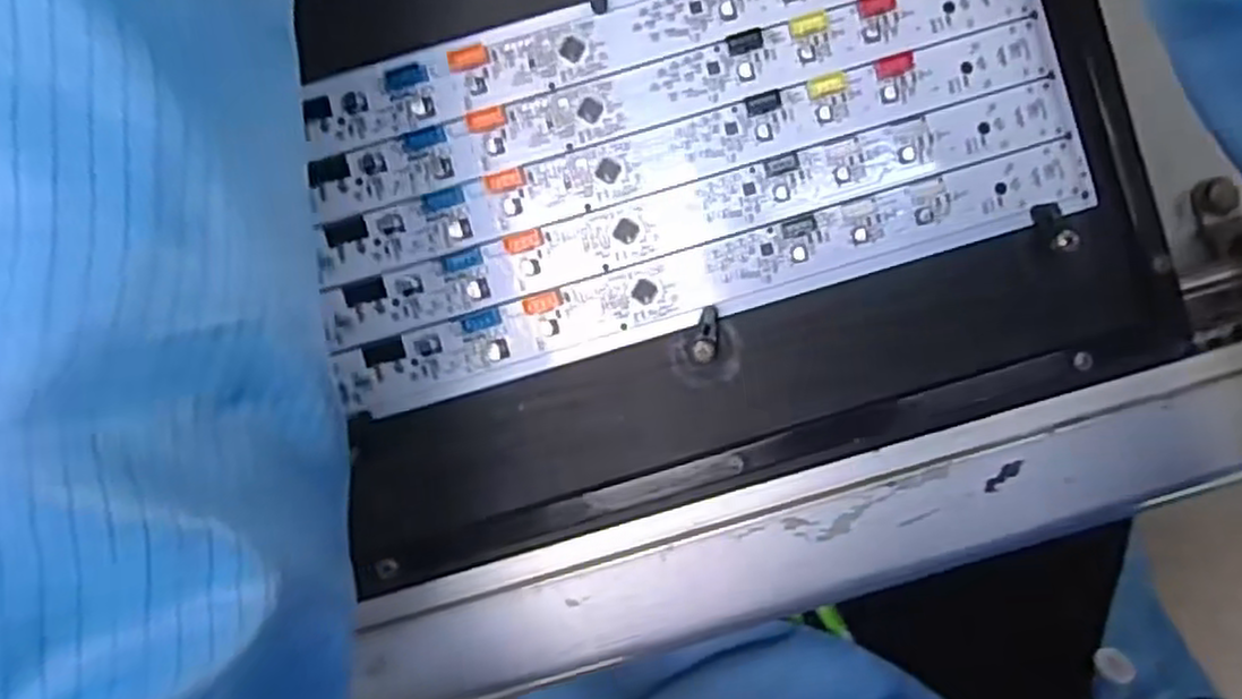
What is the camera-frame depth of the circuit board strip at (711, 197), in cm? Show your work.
Edge pixels: (325, 291), (1068, 98)
Actual span across the line of sight ≈ 27.3 cm
Apparent span = √((1068 − 325)² + (291 − 98)²) = 768 px
Focal length ≈ 810 px
Depth = focal length × actual span ÷ apparent span = 810 × 27.3 ÷ 768 = 28.8 cm
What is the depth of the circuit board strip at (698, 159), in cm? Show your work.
Edge pixels: (307, 169), (1070, 107)
Actual span across the line of sight ≈ 27.0 cm
Apparent span = √((1070 − 307)² + (169 − 107)²) = 766 px
Depth = focal length × actual span ÷ apparent span = 810 × 27.0 ÷ 766 = 28.6 cm
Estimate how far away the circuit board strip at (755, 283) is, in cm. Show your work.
Edge pixels: (336, 360), (1093, 200)
Actual span across the line of sight ≈ 27.6 cm
Apparent span = √((1093 − 336)² + (360 − 200)²) = 774 px
Depth = focal length × actual span ÷ apparent span = 810 × 27.6 ÷ 774 = 28.9 cm
